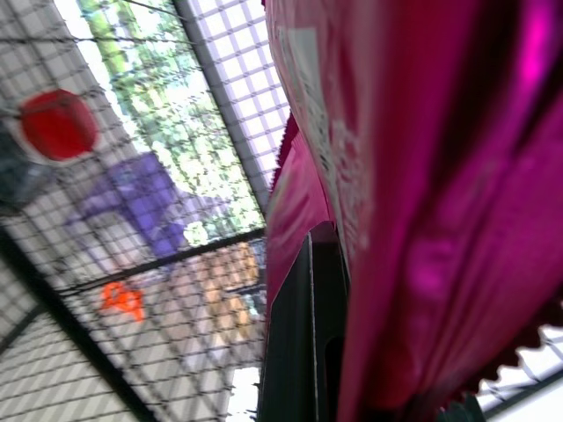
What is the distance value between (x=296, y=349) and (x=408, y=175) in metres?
0.040

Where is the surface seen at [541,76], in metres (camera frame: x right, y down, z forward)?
(0.033, -0.017, 0.043)

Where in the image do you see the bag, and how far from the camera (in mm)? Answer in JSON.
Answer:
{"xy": [422, 193], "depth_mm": 47}

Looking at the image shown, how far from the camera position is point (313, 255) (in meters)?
0.080

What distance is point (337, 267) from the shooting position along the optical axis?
0.247 feet

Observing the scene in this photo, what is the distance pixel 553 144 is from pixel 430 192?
0.057ft

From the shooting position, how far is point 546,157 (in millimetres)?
46

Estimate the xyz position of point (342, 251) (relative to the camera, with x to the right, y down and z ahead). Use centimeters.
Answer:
(1.5, 0.9, 7.7)

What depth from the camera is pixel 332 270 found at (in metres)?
0.075

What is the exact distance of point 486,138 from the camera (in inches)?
1.81

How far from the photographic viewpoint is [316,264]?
0.077 meters

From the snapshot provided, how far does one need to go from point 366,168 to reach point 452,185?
1.2 centimetres

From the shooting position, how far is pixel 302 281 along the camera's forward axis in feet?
0.251

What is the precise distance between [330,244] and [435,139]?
0.041 meters

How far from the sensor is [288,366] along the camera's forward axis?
0.212ft
